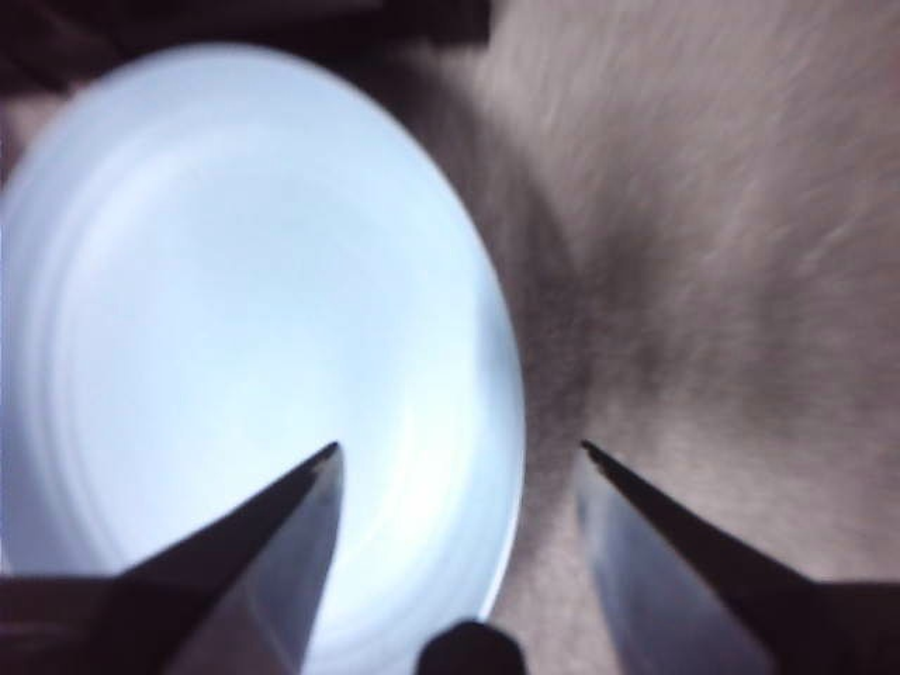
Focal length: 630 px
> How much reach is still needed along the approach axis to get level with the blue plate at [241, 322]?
87 mm ahead.
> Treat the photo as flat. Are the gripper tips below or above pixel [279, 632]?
In the photo, the gripper tips are above pixel [279, 632].
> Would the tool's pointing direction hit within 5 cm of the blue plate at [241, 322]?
No
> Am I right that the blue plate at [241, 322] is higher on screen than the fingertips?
Yes.
